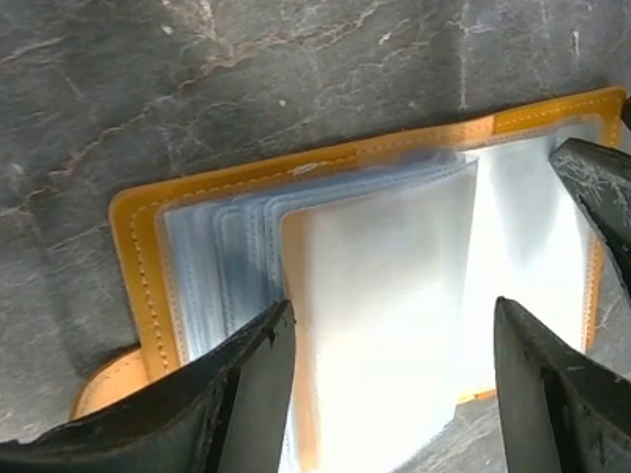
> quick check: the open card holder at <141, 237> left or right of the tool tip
The answer is left.
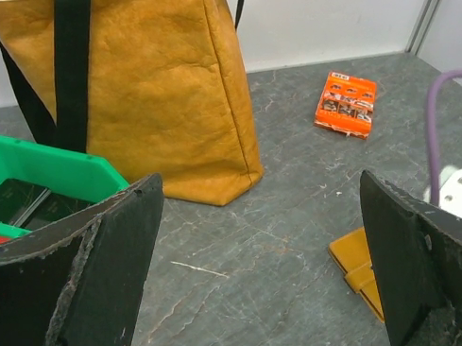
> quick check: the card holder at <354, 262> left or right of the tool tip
The answer is right.
